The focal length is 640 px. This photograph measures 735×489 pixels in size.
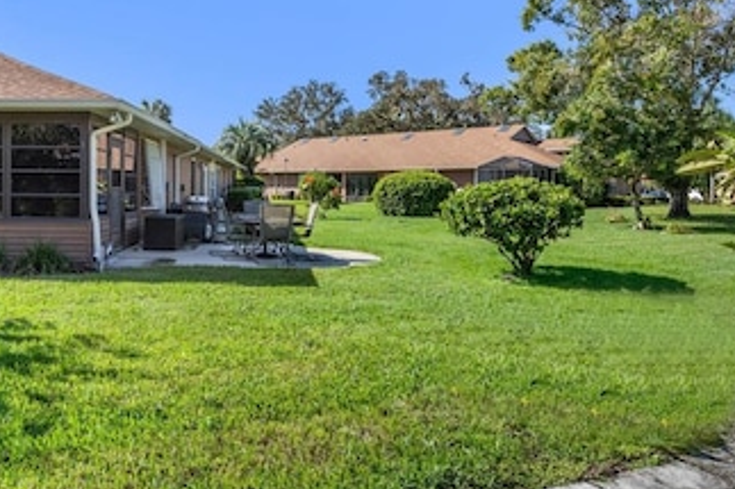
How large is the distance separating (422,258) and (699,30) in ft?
72.3

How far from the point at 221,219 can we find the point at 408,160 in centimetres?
2530

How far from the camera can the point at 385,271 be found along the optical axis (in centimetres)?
1119

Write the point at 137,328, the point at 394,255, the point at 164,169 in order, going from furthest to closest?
1. the point at 164,169
2. the point at 394,255
3. the point at 137,328

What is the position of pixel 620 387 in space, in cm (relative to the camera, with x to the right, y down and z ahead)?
(185, 104, 546)

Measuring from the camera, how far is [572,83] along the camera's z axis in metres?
31.0

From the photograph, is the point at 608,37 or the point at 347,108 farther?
the point at 347,108

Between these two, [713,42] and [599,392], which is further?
[713,42]

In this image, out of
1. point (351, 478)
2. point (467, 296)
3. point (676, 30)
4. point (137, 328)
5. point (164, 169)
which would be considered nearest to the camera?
point (351, 478)

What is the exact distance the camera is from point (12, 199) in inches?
384

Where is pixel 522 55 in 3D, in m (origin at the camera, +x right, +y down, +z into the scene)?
(7.60, -9.66, 32.95)

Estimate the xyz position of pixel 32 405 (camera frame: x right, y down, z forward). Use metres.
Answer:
(-2.24, 1.08, 4.12)

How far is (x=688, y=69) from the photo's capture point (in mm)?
29010

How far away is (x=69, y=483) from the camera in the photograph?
10.3ft

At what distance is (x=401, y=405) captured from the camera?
463 cm

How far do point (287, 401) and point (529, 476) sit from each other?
5.25 feet

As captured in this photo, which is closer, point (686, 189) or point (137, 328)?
point (137, 328)

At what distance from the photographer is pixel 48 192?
9917 millimetres

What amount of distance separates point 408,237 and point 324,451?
13.6 meters

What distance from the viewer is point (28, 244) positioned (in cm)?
980

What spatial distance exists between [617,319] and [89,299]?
20.9 ft

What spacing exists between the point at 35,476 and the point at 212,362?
218 centimetres

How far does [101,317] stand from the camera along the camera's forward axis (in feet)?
21.9
